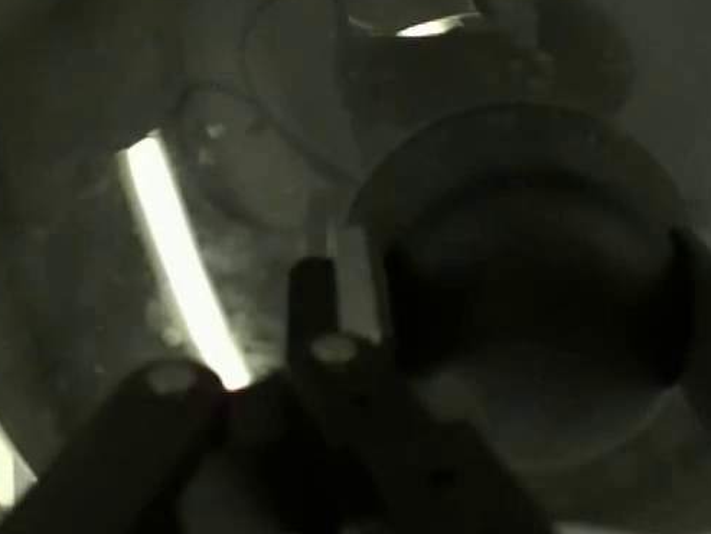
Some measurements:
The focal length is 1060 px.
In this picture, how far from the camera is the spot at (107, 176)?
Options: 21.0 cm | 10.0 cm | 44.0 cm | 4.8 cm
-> 21.0 cm
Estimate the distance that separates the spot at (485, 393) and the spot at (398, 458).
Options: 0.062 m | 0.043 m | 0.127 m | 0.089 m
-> 0.062 m
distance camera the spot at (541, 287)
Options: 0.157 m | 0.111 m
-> 0.157 m
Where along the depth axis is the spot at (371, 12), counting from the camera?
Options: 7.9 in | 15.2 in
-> 7.9 in
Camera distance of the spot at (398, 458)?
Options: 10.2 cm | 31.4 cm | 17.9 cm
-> 10.2 cm
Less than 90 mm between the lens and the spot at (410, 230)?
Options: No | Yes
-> No
